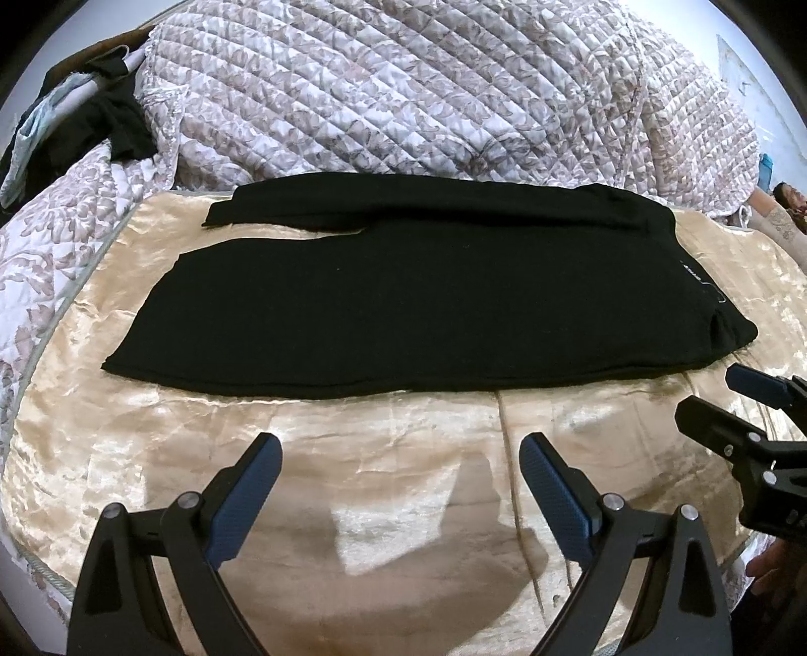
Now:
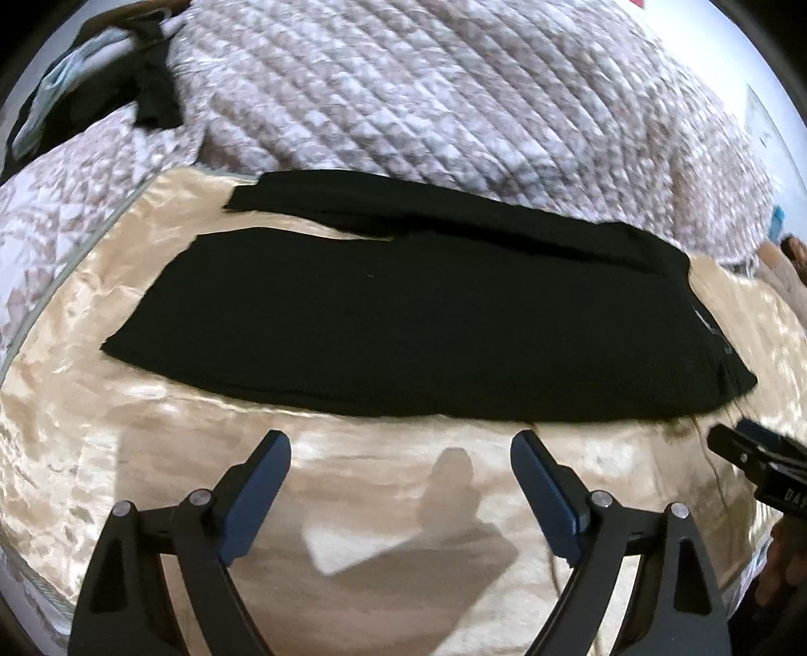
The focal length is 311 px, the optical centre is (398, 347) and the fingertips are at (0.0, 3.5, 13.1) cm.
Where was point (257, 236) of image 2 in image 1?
[235, 247]
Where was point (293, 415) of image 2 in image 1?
[268, 403]
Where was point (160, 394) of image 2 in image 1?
[155, 400]
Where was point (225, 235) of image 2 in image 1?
[205, 250]
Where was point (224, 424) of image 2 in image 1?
[209, 419]
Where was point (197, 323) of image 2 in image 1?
[185, 334]
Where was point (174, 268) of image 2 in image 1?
[161, 288]
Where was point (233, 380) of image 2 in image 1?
[224, 380]
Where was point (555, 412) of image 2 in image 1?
[546, 378]
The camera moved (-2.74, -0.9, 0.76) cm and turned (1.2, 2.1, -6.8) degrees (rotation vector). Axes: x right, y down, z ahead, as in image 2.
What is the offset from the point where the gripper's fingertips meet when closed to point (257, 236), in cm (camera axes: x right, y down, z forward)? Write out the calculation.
Same point in image 1: (235, 247)
Lens distortion: too large to triangulate
Depth ≈ 24.3 cm
Right of the camera ≈ -12.5 cm
Down from the camera ≈ -9.7 cm
Offset = (right, down, depth) − fingertips = (-12.5, -9.7, 24.3) − (0.0, 3.5, 13.1) = (-12.5, -13.2, 11.2) cm
Would the fingertips close on that exact spot? no
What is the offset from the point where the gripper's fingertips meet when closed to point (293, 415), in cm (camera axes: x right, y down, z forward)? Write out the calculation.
Same point in image 1: (268, 403)
Lens distortion: too large to triangulate
Depth ≈ 15.0 cm
Right of the camera ≈ -5.4 cm
Down from the camera ≈ 3.5 cm
Offset = (right, down, depth) − fingertips = (-5.4, 3.5, 15.0) − (0.0, 3.5, 13.1) = (-5.4, 0.0, 1.9) cm
Would the fingertips close on that exact spot? no
